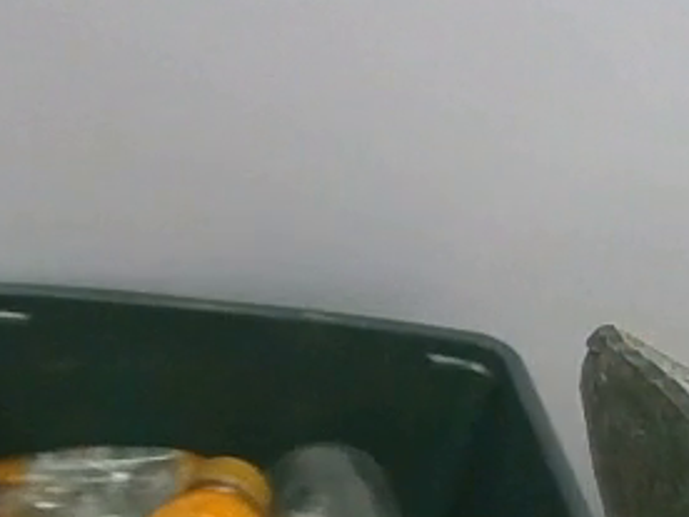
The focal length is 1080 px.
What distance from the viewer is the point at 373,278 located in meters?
0.641

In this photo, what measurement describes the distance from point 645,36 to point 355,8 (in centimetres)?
17.0

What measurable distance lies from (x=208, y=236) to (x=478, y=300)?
17.6 cm

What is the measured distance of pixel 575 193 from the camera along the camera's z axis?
0.645 m

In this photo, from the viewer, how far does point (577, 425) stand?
0.740m

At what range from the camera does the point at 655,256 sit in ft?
2.245

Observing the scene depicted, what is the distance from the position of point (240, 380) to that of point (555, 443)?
0.568 feet

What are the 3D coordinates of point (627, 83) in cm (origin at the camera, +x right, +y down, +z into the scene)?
(16.2, -10.0, 61.6)

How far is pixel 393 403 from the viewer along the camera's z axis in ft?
2.023

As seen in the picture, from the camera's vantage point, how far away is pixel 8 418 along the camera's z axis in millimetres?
577

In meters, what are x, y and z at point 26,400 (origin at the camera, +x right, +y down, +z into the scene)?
(-0.171, 0.076, 0.577)

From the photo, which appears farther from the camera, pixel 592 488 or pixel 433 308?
pixel 592 488

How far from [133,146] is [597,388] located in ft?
1.464

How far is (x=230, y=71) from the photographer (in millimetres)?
553

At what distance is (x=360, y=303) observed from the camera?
25.51 inches

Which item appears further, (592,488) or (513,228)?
(592,488)

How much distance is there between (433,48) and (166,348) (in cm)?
21.5

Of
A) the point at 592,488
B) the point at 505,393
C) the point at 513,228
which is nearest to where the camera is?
the point at 505,393

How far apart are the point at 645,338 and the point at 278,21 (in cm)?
33.6

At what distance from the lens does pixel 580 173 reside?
2.099ft

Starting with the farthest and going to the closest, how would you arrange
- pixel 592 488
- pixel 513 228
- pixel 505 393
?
pixel 592 488, pixel 513 228, pixel 505 393

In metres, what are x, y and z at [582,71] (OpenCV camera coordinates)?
(0.134, -0.105, 0.605)
